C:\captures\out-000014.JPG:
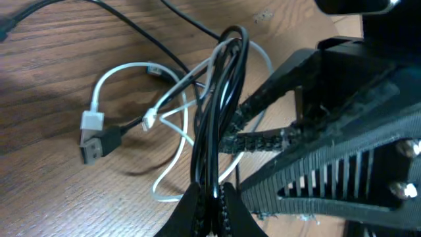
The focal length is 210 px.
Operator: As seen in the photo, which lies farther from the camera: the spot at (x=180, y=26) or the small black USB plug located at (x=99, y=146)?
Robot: the spot at (x=180, y=26)
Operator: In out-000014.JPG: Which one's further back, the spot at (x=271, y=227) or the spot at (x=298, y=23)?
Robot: the spot at (x=298, y=23)
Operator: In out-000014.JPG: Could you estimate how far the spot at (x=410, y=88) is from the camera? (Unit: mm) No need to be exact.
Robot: 69 mm
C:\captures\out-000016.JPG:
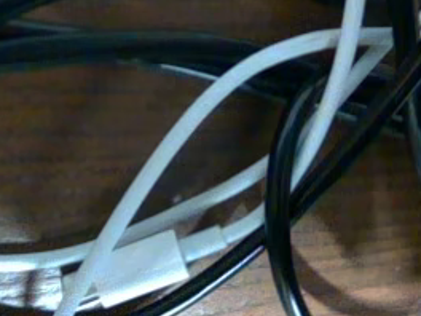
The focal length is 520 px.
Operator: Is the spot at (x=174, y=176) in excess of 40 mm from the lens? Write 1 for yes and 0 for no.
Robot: 1
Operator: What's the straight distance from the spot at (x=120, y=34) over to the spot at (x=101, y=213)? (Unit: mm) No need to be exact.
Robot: 32 mm
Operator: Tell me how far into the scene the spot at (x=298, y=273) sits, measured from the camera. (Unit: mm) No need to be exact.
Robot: 112 mm
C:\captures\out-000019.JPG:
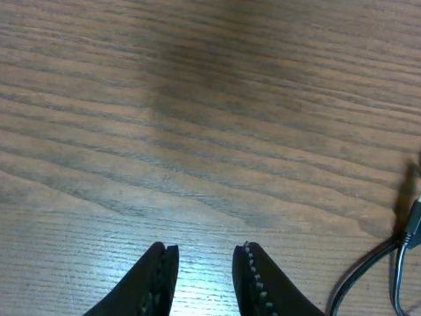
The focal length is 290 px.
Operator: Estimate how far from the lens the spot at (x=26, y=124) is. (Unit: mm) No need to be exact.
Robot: 174 mm
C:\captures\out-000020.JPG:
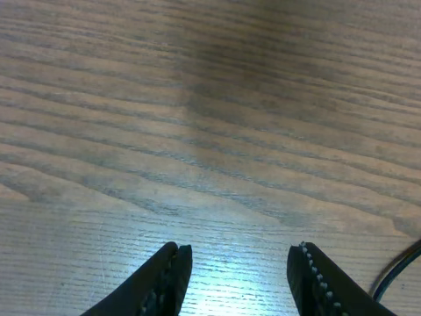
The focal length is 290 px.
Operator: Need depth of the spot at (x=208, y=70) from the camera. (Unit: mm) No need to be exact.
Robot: 181 mm
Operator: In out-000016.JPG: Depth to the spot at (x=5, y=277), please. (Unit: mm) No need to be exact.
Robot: 91 mm
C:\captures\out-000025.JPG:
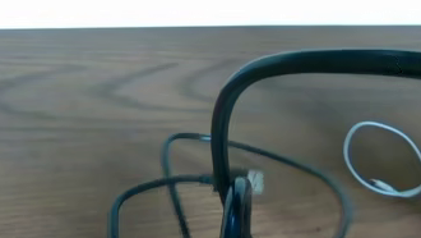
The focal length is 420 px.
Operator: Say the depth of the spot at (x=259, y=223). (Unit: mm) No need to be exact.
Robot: 395 mm
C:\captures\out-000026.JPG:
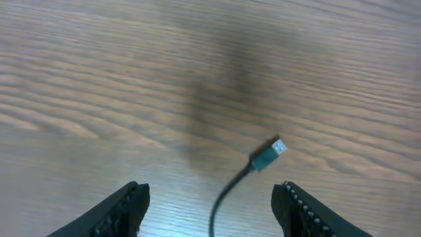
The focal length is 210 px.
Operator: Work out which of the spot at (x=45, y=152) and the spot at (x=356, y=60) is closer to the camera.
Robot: the spot at (x=45, y=152)
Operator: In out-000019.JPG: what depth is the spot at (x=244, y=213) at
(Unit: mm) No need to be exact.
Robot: 191 mm
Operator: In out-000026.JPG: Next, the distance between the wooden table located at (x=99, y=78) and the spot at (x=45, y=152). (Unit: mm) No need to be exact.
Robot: 92 mm
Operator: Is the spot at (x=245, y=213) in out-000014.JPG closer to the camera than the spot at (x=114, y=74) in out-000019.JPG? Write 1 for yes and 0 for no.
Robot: 1
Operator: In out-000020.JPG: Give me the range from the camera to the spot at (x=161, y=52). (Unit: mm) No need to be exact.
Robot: 181 mm
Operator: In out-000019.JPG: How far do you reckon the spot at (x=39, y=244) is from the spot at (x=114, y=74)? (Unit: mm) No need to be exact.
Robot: 119 mm
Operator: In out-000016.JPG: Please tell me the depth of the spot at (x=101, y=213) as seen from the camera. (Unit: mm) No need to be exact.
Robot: 95 mm
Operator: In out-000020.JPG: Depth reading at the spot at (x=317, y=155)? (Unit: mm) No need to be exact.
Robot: 183 mm
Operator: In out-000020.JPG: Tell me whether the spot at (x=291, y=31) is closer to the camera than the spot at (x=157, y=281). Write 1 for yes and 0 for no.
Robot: 0
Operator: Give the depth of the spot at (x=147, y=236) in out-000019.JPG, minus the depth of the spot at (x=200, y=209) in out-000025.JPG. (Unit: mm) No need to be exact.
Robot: -206 mm
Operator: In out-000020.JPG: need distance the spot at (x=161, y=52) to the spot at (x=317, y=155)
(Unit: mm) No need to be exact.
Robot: 120 mm
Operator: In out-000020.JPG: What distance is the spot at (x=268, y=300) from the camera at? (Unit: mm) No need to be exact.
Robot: 191 mm
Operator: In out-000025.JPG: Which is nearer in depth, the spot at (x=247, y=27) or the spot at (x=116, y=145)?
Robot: the spot at (x=116, y=145)
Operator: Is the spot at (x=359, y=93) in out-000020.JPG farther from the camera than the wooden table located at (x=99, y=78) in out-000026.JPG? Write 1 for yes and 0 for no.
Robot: 0
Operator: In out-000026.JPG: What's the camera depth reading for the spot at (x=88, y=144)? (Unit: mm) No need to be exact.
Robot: 218 mm
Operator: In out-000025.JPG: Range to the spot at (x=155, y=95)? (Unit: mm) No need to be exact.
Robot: 469 mm
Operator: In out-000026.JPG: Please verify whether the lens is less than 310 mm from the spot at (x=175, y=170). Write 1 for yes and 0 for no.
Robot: 1
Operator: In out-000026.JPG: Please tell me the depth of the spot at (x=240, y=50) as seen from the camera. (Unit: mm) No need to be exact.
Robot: 247 mm
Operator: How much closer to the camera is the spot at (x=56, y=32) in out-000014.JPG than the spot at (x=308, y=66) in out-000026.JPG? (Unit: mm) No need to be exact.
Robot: 83 mm
